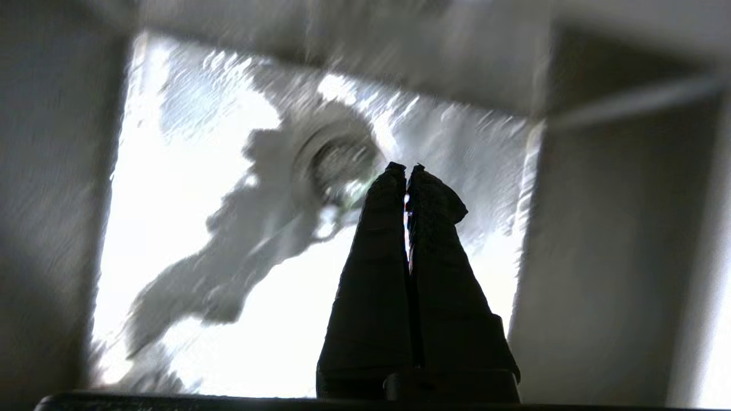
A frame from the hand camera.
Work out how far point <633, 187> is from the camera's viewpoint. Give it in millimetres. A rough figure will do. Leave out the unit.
320
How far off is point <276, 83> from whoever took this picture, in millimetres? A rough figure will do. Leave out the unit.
403
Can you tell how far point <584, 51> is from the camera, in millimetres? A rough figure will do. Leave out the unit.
297
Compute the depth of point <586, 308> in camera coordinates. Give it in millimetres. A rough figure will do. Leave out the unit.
351
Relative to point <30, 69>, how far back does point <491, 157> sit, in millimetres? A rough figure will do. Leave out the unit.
158
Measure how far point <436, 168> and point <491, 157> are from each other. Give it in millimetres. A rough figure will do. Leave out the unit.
75
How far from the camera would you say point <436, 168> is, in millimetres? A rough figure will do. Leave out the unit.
449
